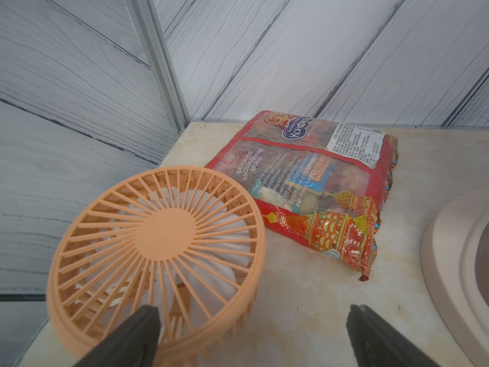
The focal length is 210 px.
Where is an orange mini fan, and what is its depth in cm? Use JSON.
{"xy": [166, 231], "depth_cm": 14.6}
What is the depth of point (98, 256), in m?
0.128
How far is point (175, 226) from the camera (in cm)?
14.9
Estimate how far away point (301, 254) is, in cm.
19.7
